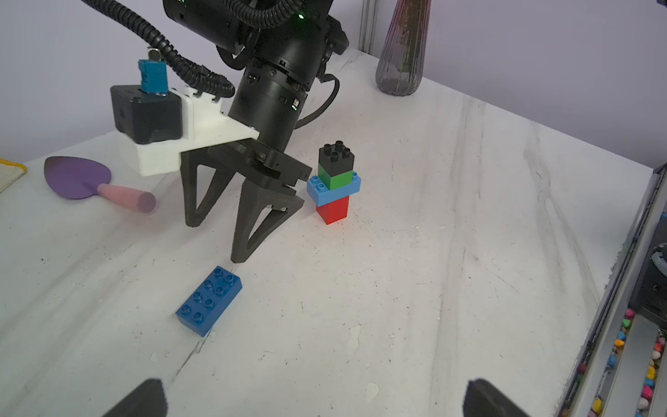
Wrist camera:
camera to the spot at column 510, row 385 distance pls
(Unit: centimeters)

29.4 centimeters

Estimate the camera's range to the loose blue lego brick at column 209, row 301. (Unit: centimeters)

30.6 centimeters

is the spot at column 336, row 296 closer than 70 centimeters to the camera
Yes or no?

yes

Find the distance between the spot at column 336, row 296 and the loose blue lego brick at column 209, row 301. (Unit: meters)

0.137 meters

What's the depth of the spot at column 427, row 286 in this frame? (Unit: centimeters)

36.4 centimeters

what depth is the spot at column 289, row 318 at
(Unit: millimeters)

322 millimeters

